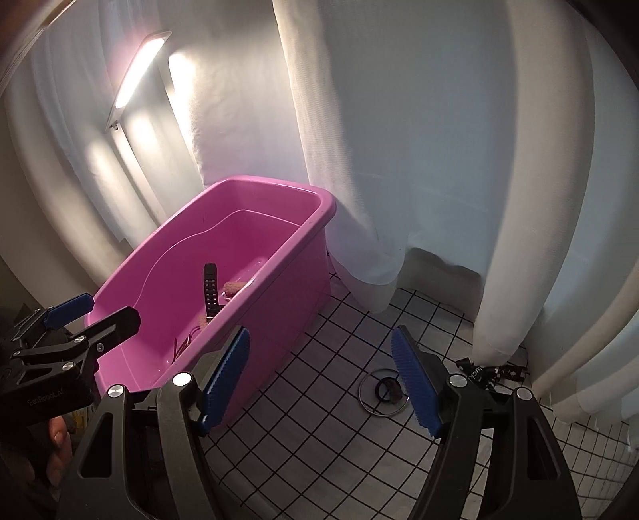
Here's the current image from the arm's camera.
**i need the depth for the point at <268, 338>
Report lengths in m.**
0.291

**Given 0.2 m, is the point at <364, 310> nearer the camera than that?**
No.

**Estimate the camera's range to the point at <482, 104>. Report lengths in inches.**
6.2

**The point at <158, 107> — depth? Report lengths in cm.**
37.4

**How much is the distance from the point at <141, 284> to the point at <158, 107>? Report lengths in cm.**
41.0

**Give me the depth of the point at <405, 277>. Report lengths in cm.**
38.8

